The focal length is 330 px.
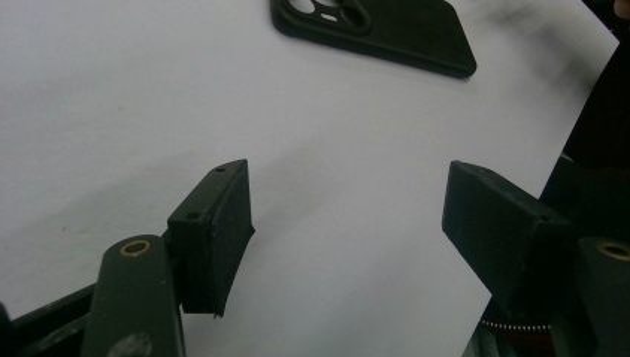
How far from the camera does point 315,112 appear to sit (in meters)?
0.18

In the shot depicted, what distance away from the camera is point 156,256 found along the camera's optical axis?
2.57 inches

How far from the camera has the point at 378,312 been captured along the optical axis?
0.15 metres

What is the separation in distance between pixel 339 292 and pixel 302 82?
11.4cm

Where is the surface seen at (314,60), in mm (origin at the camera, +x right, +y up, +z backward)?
(-1, 71, -195)

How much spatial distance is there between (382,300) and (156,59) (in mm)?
157

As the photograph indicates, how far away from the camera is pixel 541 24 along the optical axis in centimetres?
36.1

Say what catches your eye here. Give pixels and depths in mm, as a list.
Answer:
- case (375, 27): 216 mm

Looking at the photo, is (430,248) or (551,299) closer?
(551,299)

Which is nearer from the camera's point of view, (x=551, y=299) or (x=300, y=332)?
(x=551, y=299)

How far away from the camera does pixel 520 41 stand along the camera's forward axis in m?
0.32

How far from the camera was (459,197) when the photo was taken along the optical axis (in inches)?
3.97

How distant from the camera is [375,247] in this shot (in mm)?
161

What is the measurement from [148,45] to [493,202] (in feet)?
0.53

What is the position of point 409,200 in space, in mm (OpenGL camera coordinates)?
(53, -13, -182)

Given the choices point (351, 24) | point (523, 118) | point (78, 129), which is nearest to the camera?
point (78, 129)

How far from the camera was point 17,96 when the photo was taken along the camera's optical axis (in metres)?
0.12

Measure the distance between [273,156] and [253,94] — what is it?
36 mm
